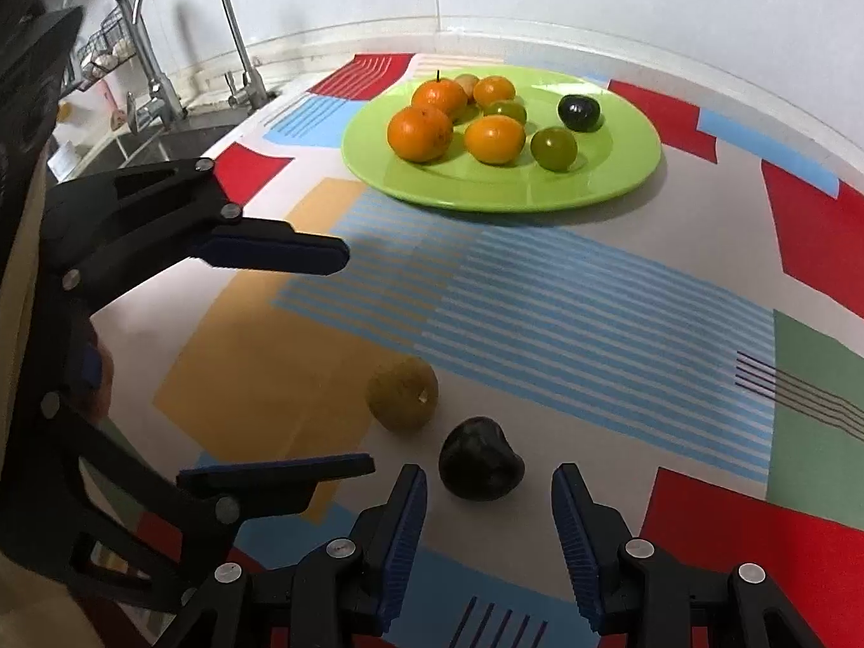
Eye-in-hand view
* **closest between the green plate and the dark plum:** dark plum
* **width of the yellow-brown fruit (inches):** 1
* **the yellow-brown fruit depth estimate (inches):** 5
